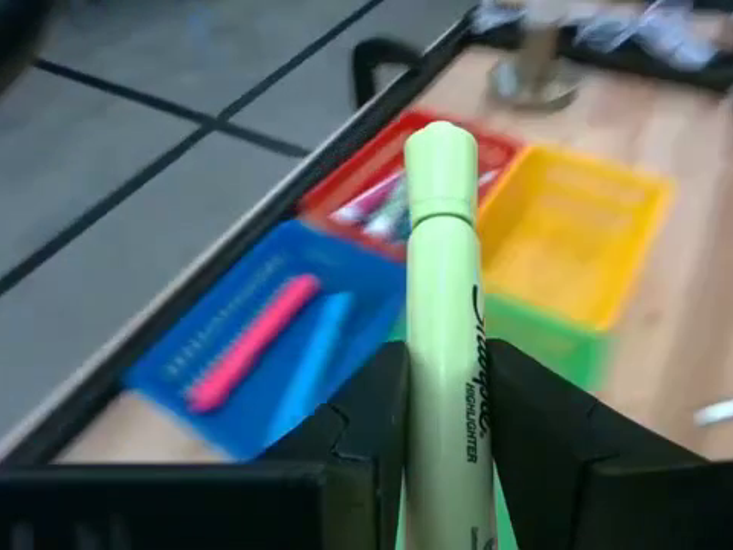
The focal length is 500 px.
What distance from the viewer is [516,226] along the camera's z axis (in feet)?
1.340

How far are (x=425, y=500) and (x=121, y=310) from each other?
165.4cm

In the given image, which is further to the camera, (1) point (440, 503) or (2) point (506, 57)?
(2) point (506, 57)

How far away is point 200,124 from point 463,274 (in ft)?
7.509

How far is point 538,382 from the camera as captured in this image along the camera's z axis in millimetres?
80

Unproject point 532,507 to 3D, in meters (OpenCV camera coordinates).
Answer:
(0.026, 0.036, 0.074)

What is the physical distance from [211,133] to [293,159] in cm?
43.9

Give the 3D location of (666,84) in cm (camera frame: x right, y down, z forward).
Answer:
(33.3, -21.1, 52.3)

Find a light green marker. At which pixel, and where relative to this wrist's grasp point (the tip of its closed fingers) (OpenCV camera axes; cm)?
[442, 291], offset (-0.3, -1.7, -1.2)

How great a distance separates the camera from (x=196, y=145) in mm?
2071

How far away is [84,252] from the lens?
5.707ft

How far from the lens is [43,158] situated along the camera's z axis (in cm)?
213.6

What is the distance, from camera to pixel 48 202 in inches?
76.20

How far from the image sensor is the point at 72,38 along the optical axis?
2874 mm

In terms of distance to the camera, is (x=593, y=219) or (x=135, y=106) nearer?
(x=593, y=219)

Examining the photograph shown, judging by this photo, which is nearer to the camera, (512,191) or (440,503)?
(440,503)

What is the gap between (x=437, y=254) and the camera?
10.0 cm

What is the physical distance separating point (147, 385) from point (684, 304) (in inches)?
14.39
